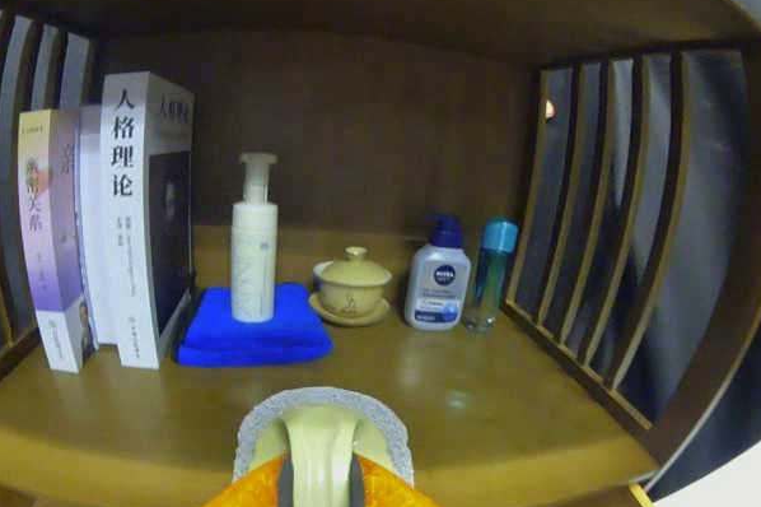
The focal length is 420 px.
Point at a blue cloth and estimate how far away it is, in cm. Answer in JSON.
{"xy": [224, 342], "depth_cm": 34.8}
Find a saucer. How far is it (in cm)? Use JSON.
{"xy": [382, 310], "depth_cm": 44.3}
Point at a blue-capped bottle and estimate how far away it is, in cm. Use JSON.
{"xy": [502, 229], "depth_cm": 39.5}
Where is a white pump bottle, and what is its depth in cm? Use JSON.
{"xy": [252, 210], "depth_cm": 36.6}
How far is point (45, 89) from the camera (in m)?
0.285
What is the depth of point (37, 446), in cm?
21.5
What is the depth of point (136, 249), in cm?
29.0
